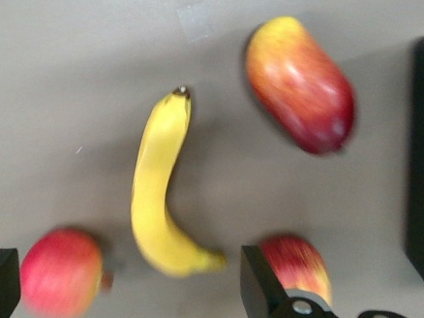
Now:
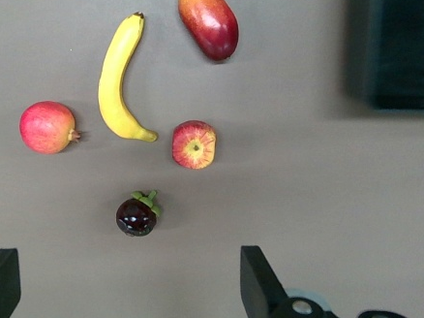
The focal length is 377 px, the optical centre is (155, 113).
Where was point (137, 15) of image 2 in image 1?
[181, 96]
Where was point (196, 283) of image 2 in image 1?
out of view
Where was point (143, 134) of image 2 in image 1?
[207, 263]
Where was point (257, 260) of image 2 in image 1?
on the gripper
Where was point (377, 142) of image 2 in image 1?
out of view
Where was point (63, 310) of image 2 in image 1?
out of view
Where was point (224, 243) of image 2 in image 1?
out of view
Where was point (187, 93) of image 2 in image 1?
[266, 193]
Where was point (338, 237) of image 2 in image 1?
out of view
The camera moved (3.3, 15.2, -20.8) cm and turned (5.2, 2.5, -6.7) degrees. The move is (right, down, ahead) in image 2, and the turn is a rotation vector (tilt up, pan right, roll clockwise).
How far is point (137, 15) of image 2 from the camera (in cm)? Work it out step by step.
In image 1: (181, 96)
Lens distortion: small
Without the rotation = (181, 96) rotated by (-5.2, -2.5, 6.7) degrees = (164, 132)
Shift in y = 132 − 15 = 117 px
Pixels from centre = 132 − 113 = 19 px
Depth = (focal length × move down − pixels from centre × move ahead) / shift = (377 × 15.2 − 19 × (-20.8)) / 117 = (5730.4 − (-395.2)) / 117 = 6125.6 / 117 = 52.4 cm
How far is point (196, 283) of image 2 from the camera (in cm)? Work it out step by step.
In image 1: out of view, so can't triangulate
Estimated depth ≈ 62.2 cm
